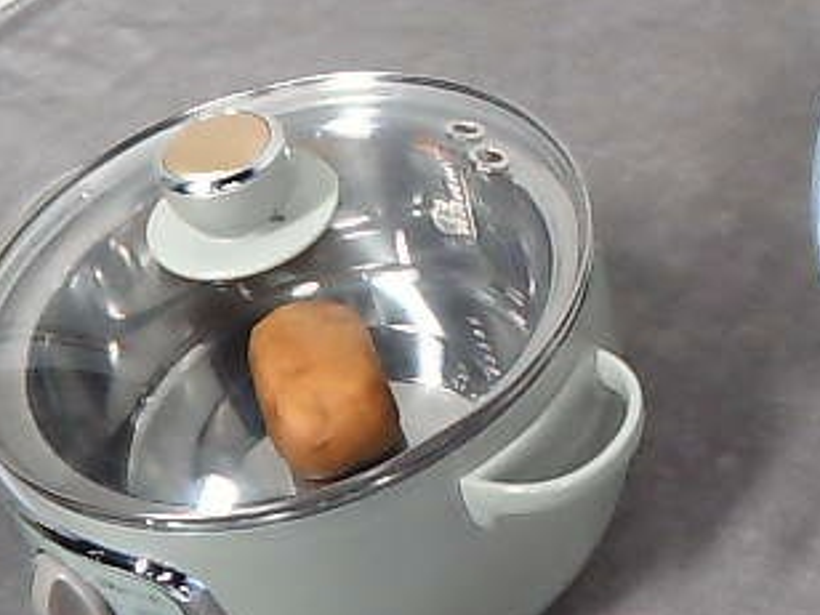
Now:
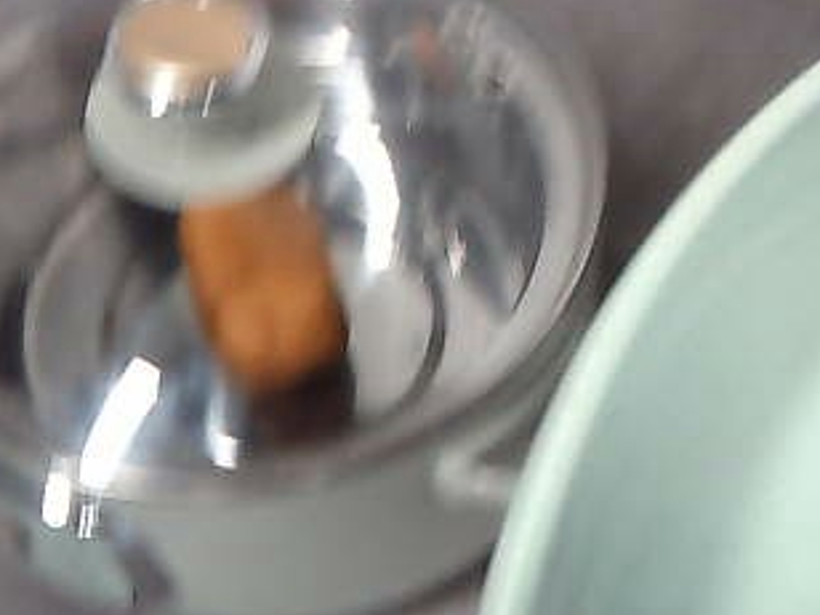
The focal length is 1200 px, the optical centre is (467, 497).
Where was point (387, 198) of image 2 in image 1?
[430, 328]
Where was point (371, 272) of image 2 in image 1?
[425, 391]
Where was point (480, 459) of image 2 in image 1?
[504, 478]
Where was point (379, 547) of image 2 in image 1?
[427, 581]
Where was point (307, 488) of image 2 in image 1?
[340, 509]
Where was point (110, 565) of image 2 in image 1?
out of view
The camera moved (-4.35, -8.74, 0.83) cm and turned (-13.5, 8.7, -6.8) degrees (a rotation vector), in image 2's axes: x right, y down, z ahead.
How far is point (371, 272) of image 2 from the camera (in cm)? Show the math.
Match in image 1: (425, 391)
Lens distortion: small
Corrected for the turn = (425, 391) rotated by (13.5, -8.7, 6.8) degrees = (264, 74)
Shift in y = 74 - 272 = -198 px
Pixels from centre = 74 - 497 = -423 px
Depth = (focal length × move down - pixels from centre × move ahead) / shift = (1200 × (-8.74) - (-423) × 0.83) / (-198) = (-10488 - (-351.09)) / (-198) = -10136.91 / (-198) = 51.2 cm
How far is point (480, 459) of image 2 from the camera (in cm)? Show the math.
Match in image 1: (504, 478)
Lens distortion: small
Corrected for the turn = (504, 478) rotated by (13.5, -8.7, 6.8) degrees = (338, 181)
Shift in y = 181 - 459 = -278 px
Pixels from centre = 181 - 497 = -316 px
Depth = (focal length × move down - pixels from centre × move ahead) / shift = (1200 × (-8.74) - (-316) × 0.83) / (-278) = (-10488 - (-262.28)) / (-278) = -10225.72 / (-278) = 36.8 cm
